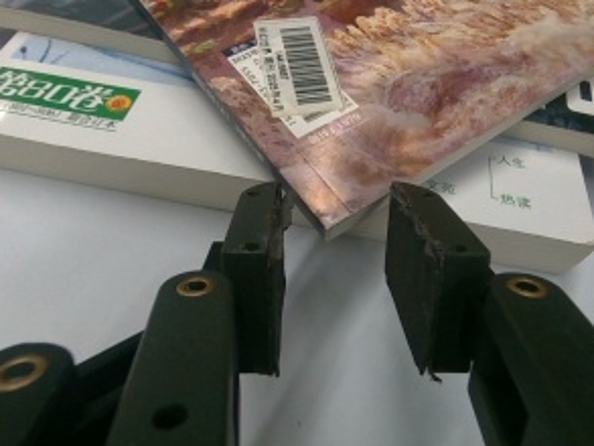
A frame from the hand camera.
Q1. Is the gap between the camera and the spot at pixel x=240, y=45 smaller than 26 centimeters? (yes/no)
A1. yes

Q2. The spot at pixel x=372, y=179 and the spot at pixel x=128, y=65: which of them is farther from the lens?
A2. Ranking the spot at pixel x=372, y=179 and the spot at pixel x=128, y=65 by depth, the farther comes out as the spot at pixel x=128, y=65.

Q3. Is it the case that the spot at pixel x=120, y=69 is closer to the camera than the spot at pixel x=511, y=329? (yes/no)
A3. no

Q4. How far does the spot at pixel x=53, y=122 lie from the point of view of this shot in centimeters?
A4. The spot at pixel x=53, y=122 appears at a camera distance of 12.9 centimeters.

